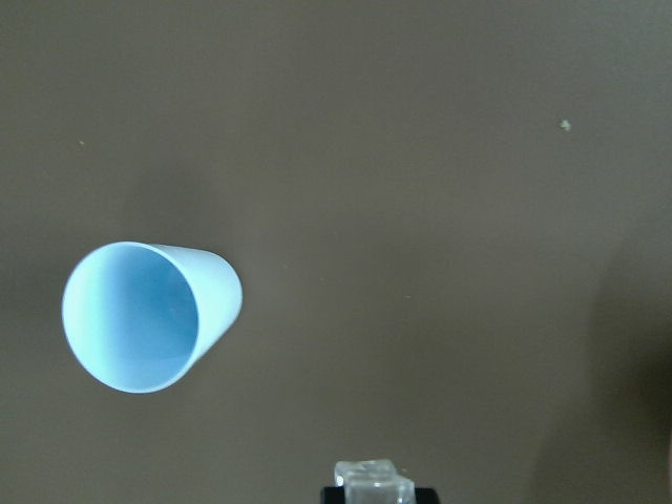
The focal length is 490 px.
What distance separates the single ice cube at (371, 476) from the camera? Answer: Roughly 14.4cm.
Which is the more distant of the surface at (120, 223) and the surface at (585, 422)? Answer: The surface at (120, 223).
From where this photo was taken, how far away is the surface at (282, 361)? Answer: Roughly 31.8cm.
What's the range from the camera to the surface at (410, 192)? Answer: Roughly 29.6cm.
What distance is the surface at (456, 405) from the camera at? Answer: Roughly 30.0cm.
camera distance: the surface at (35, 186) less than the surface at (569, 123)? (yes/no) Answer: No.
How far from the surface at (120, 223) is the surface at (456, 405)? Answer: Roughly 25.3cm.
